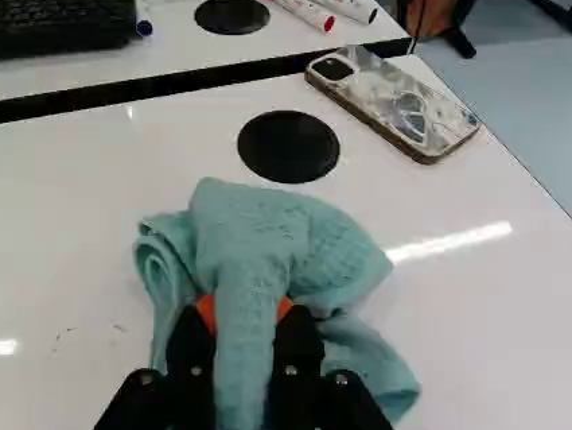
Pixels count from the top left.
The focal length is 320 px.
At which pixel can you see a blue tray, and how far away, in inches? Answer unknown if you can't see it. unknown
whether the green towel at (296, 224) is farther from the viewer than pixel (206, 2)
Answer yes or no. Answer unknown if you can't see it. No.
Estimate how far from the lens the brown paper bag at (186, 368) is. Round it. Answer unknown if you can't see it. unknown
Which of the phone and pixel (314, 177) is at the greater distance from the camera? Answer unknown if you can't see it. Comparing how far the phone and pixel (314, 177) are from the camera, the farther is the phone.
